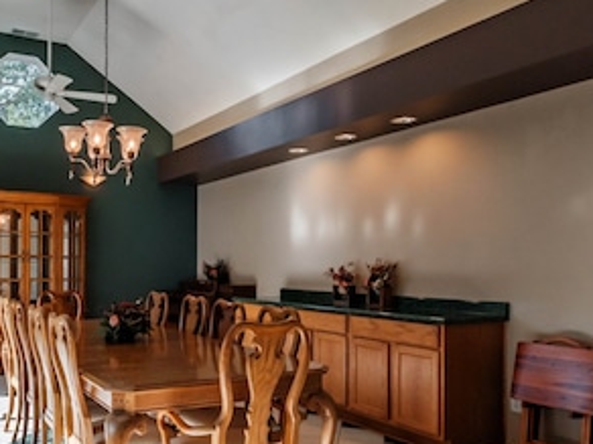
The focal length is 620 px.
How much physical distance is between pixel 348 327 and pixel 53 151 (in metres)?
4.40

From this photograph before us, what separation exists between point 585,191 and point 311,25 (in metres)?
2.33

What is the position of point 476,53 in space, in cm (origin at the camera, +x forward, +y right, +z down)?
(397, 103, -99)

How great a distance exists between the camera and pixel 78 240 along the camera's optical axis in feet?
23.2

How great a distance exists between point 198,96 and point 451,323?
410cm

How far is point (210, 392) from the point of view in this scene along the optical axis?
2.56m

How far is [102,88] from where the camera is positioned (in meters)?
7.79

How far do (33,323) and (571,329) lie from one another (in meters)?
3.32

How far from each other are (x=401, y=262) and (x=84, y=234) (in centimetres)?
388

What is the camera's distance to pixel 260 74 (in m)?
6.08

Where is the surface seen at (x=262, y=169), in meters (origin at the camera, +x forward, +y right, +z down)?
(7.09, -0.41, -0.59)

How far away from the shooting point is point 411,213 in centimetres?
526

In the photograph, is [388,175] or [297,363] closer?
[297,363]

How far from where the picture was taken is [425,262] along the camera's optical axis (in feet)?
16.8

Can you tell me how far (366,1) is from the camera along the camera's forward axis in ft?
15.1

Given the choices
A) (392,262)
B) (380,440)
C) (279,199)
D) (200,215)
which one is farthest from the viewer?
(200,215)

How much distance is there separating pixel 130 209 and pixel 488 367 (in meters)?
4.92

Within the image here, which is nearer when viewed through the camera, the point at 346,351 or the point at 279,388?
the point at 279,388

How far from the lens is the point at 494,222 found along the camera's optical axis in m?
4.67

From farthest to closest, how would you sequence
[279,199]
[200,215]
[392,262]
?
[200,215] → [279,199] → [392,262]

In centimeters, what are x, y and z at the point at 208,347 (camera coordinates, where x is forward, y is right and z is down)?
(354, -52, 73)

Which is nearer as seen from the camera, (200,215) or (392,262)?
(392,262)

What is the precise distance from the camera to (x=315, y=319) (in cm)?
539
